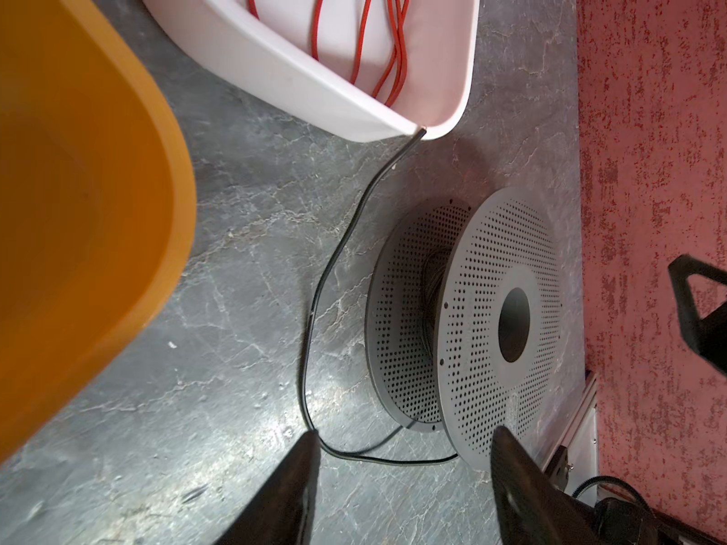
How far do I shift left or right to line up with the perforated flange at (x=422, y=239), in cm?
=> right by 1.7
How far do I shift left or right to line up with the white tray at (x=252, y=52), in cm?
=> left by 5.4
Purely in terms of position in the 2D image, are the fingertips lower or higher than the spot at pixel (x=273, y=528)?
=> higher
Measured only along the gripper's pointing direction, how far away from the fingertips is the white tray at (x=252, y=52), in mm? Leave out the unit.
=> 72
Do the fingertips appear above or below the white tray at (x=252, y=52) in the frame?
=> below
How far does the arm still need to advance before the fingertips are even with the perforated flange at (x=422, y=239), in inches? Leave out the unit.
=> 7.0
